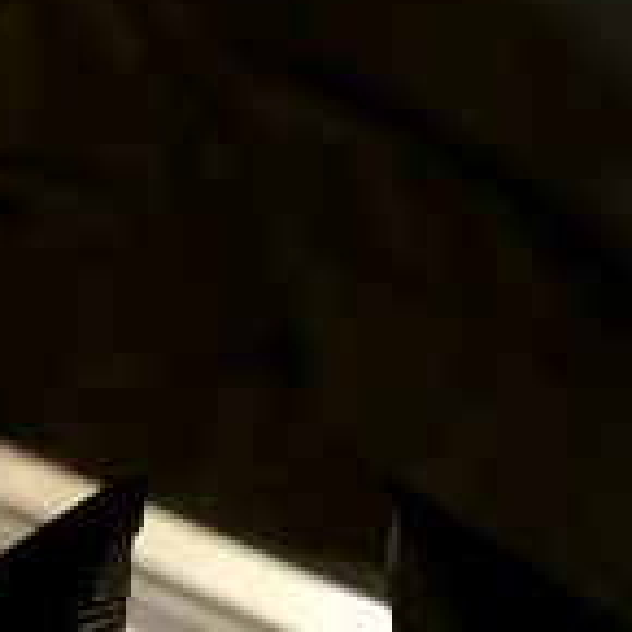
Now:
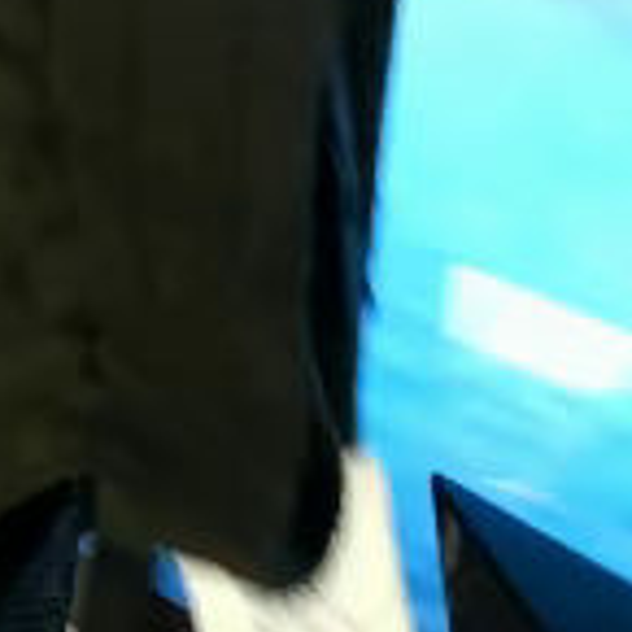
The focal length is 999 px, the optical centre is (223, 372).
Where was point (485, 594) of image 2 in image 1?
on the gripper
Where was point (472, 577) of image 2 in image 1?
on the gripper
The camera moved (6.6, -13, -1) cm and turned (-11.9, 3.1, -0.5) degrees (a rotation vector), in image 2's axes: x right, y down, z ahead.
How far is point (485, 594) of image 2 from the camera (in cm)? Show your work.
In image 1: it moves with the camera, so can't triangulate
Depth by eye ≈ 16.1 cm
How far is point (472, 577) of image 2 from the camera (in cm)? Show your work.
In image 1: it moves with the camera, so can't triangulate
Depth by eye ≈ 16.7 cm
